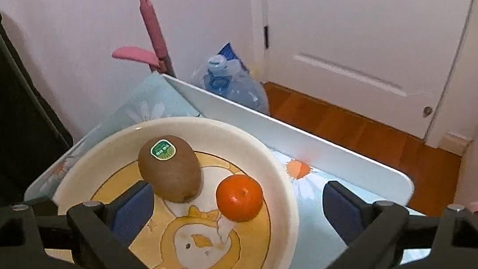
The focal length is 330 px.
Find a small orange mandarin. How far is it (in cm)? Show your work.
Location: (239, 197)
Edges: (235, 174), (244, 222)
Size in pixels = sqrt((244 - 235)**2 + (222 - 174)**2) = 49 px
True size ~ 3.8 cm
Distance from the camera = focal length * true size / size in pixels = 330 * 3.8 / 49 = 25.6 cm
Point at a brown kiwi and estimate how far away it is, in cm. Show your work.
Location: (170, 169)
Edges: (151, 139), (192, 200)
Size in pixels = sqrt((192 - 151)**2 + (200 - 139)**2) = 73 px
True size ~ 6.2 cm
Distance from the camera = focal length * true size / size in pixels = 330 * 6.2 / 73 = 28.0 cm
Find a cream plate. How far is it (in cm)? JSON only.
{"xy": [282, 190], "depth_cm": 24.4}
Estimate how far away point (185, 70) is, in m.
1.14
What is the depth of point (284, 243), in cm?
21.4
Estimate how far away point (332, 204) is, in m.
0.13
